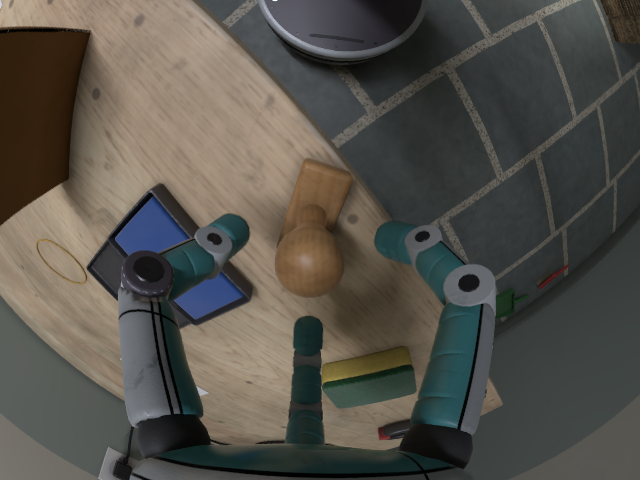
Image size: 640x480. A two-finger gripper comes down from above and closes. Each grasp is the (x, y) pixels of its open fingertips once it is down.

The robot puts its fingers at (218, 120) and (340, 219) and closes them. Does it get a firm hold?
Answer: No

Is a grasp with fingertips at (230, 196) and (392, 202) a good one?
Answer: No

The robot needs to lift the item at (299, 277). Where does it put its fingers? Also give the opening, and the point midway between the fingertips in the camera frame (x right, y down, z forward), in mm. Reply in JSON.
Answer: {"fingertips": [[257, 237], [363, 242]], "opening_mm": 52, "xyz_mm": [-5, 0, 130]}

